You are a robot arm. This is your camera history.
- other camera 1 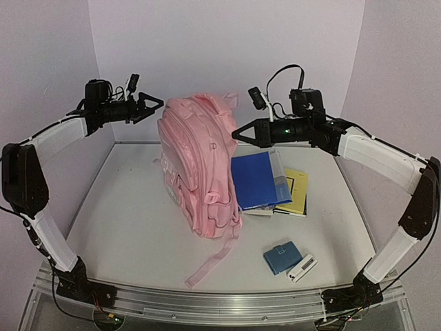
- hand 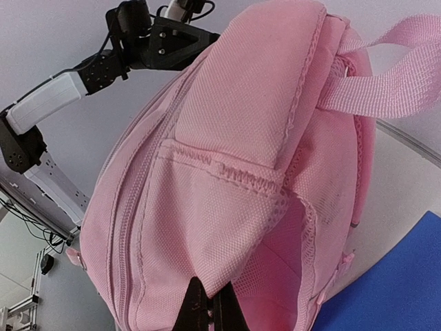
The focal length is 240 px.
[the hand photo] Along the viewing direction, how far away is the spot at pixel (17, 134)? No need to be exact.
33 cm
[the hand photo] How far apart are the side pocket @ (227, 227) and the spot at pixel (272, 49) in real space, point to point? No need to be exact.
8 cm
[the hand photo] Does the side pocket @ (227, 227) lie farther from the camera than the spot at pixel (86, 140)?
no
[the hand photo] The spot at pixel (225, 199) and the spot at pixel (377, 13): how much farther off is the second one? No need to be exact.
25 cm
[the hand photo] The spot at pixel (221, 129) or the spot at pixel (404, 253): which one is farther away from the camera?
the spot at pixel (404, 253)
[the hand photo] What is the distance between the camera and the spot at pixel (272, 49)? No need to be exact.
10 cm
